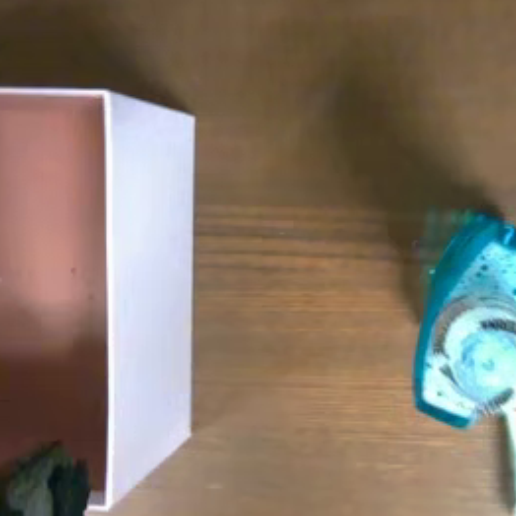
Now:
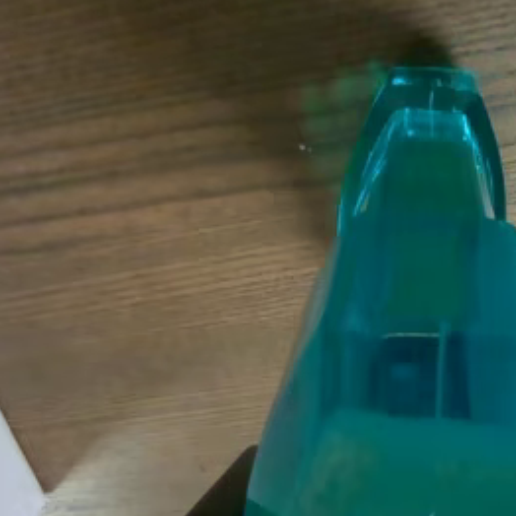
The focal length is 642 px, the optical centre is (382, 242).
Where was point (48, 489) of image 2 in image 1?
[194, 428]
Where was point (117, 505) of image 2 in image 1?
[233, 451]
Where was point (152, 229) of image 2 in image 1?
[324, 270]
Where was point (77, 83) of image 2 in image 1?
[314, 189]
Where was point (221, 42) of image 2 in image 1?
[389, 184]
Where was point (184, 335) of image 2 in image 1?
[319, 337]
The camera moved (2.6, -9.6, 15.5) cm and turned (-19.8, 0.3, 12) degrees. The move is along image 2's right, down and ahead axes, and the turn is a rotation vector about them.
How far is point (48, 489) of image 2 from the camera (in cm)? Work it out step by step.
Match in image 1: (194, 428)
Lens distortion: small
Corrected for the turn = (194, 428) rotated by (19.8, -0.3, -12) degrees = (217, 236)
Disparity in y = 236 - 489 = -253 px
Pixels from centre = 236 - 242 = -6 px
Depth = (focal length × move down - pixels from centre × move ahead) / disparity = (642 × (-9.6) - (-6) × 15.5) / (-253) = (-6163.2 - (-93)) / (-253) = -6070.2 / (-253) = 24.0 cm
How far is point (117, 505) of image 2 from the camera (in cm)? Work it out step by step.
Match in image 1: (233, 451)
Lens distortion: small
Corrected for the turn = (233, 451) rotated by (19.8, -0.3, -12) degrees = (260, 249)
Disparity in y = 249 - 505 = -256 px
Pixels from centre = 249 - 242 = 7 px
Depth = (focal length × move down - pixels from centre × move ahead) / disparity = (642 × (-9.6) - 7 × 15.5) / (-256) = (-6163.2 - 108.5) / (-256) = -6271.7 / (-256) = 24.5 cm
